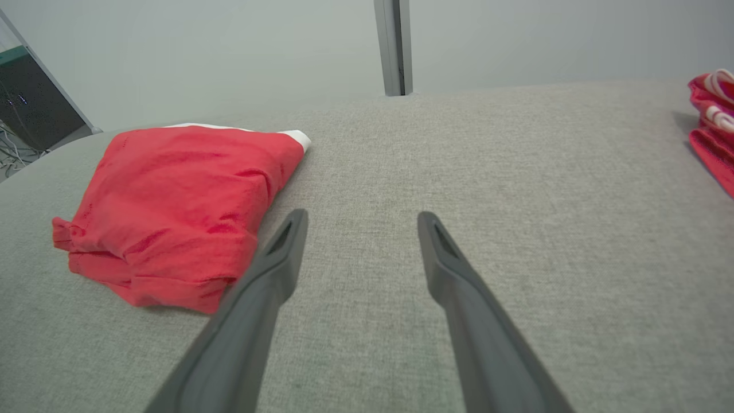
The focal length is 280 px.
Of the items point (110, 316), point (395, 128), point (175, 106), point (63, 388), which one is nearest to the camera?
point (63, 388)

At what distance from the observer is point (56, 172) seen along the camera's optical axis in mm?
369

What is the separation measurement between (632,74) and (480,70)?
0.286 meters

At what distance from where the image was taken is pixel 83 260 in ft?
0.581

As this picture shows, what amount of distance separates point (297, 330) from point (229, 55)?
2.315 ft

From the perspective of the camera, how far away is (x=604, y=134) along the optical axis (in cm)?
22.2

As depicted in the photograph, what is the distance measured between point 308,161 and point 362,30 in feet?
1.486

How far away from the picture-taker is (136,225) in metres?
0.154

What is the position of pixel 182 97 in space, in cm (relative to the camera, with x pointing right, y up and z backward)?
(-48.9, 28.2, -73.5)

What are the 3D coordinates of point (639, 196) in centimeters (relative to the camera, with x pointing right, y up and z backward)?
(17.3, 0.4, -16.9)

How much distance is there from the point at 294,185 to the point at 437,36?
19.66 inches

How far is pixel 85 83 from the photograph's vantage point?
746 mm

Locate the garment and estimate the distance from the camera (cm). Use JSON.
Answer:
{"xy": [177, 207], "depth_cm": 16.6}

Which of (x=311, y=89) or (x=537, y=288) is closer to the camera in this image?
(x=537, y=288)

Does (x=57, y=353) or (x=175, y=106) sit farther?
(x=175, y=106)

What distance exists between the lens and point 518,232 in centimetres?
16.3

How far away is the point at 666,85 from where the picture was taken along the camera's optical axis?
10.80 inches

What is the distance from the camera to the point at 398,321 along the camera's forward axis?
5.39 inches
